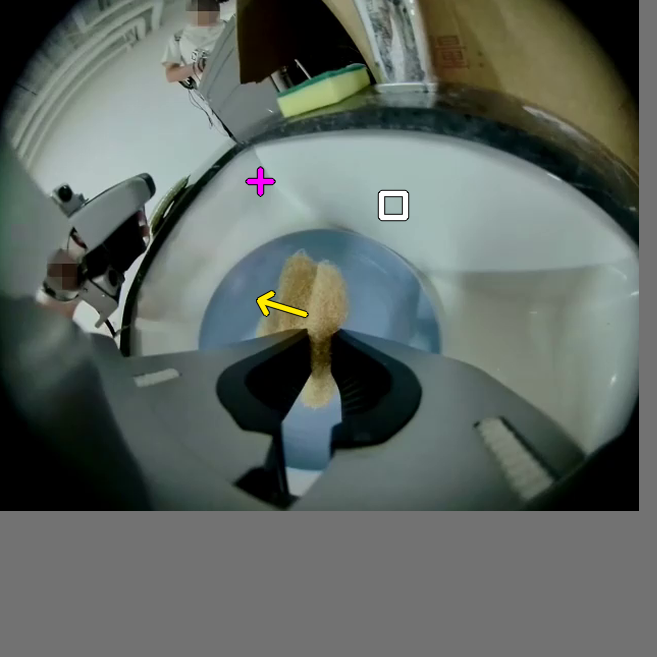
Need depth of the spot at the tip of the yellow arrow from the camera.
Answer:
Maybe 18.9 cm.
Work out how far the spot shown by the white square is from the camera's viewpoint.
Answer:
11.8 cm or so.
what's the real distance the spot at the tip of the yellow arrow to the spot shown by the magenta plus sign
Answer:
Around 18.1 cm.
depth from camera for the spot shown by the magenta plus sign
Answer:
It's 22.4 cm away.
